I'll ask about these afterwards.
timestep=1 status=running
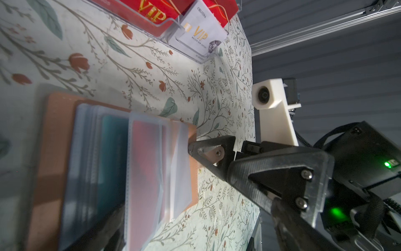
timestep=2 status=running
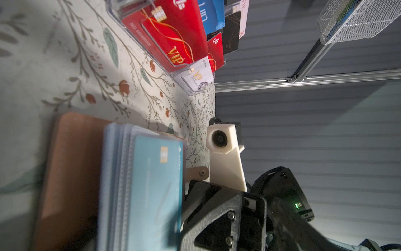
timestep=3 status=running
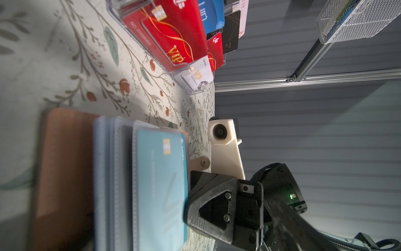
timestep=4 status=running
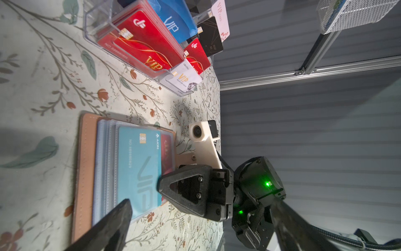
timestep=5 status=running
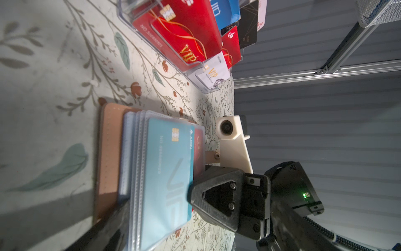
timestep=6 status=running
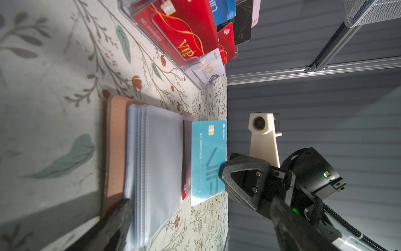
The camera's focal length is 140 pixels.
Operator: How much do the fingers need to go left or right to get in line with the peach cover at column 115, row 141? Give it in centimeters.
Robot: 5.2 cm left
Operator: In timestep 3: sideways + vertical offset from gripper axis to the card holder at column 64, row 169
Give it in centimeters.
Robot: 6.5 cm left; 3.9 cm up
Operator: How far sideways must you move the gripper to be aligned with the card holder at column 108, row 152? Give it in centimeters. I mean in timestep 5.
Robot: 5.5 cm left
